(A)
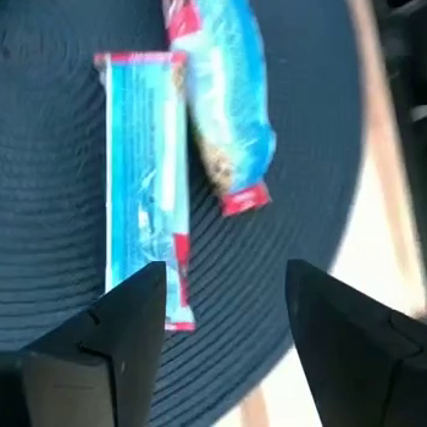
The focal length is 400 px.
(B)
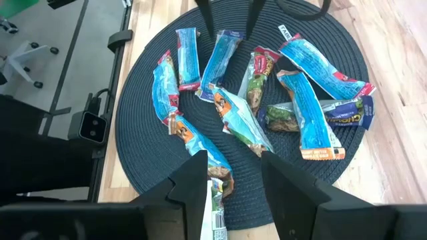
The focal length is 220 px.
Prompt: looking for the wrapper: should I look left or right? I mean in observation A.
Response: left

